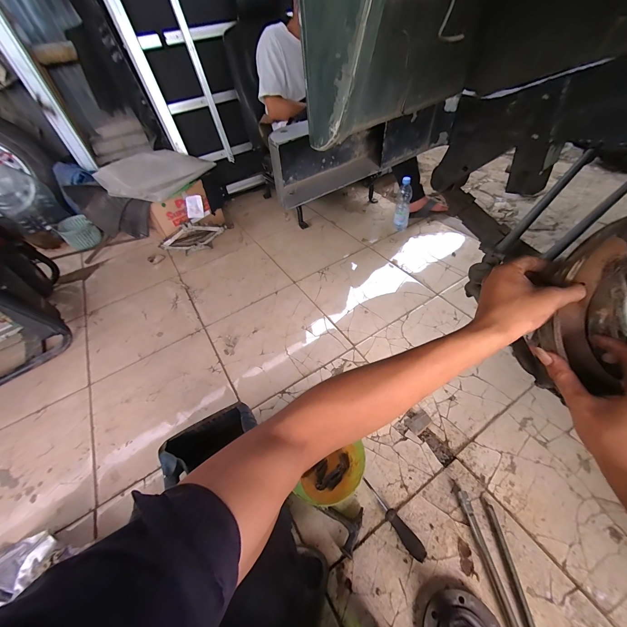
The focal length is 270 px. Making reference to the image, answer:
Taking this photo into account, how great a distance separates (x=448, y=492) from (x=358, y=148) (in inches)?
31.10

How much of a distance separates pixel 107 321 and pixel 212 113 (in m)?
1.227

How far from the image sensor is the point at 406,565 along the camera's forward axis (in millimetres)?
530

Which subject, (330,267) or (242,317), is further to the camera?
(330,267)

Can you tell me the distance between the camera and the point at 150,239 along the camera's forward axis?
126.0 centimetres

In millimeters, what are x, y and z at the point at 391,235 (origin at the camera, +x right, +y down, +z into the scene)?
(372, -372, 1278)

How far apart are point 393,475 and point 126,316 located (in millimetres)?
1078

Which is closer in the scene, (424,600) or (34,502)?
(424,600)

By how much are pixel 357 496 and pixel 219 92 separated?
1853mm

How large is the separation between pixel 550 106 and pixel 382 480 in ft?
2.605

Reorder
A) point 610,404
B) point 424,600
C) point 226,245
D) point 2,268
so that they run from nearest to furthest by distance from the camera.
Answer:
1. point 610,404
2. point 424,600
3. point 2,268
4. point 226,245

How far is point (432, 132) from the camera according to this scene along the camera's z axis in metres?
0.592

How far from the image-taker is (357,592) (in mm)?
511

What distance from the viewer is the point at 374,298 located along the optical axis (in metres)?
1.027

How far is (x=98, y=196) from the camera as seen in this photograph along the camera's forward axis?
3.949 ft

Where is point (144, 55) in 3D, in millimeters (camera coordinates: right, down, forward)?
(-869, -1329, 1376)

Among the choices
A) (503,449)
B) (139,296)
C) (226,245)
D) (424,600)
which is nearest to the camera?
(424,600)

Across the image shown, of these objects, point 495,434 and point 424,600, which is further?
point 495,434

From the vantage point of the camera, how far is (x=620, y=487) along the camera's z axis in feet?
0.818

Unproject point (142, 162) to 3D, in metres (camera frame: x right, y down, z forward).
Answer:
(-0.742, -0.655, 1.161)

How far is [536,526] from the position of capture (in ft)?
1.822

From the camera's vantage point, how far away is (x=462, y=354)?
0.963 ft

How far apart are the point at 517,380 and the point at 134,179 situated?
1621mm
